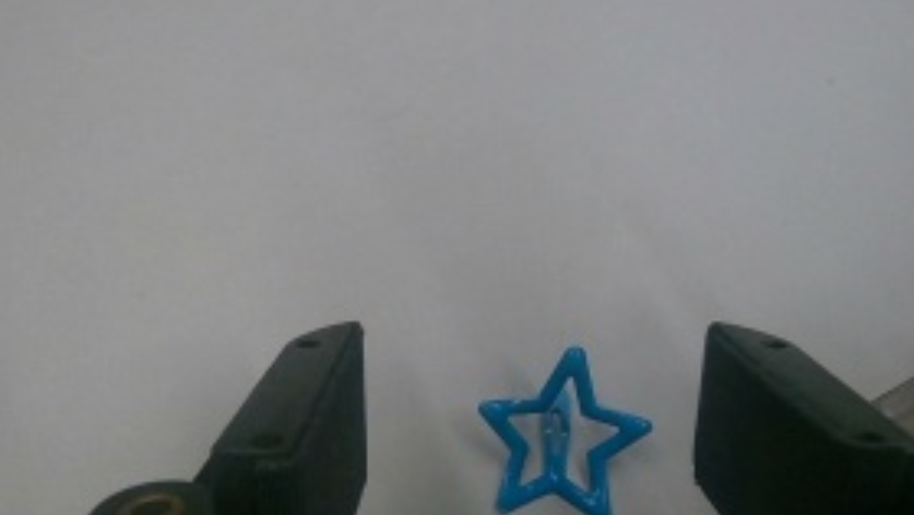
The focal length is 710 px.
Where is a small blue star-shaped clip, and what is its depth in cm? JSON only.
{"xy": [548, 405], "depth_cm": 12.9}
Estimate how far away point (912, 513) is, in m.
0.067
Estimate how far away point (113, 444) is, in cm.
12.3
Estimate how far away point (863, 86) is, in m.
0.181
